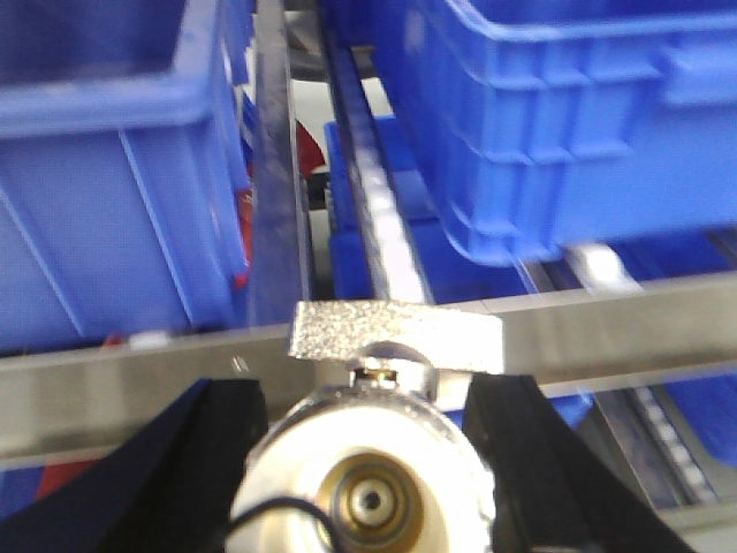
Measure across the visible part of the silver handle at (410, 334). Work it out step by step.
Real size ~ 7.4 cm
Edges: (293, 325), (502, 342)
Size in pixels = sqrt((502 - 293)**2 + (342 - 325)**2) = 210 px
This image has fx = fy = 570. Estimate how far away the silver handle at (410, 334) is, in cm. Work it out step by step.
Depth = focal length * real size / size in pixels = 570 * 7.4 / 210 = 20.1 cm
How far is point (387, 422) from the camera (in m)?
0.100
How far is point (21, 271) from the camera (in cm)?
32.7
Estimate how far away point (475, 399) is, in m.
0.105
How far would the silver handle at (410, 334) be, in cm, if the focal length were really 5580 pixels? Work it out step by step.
Depth = focal length * real size / size in pixels = 5580 * 7.4 / 210 = 196.6 cm
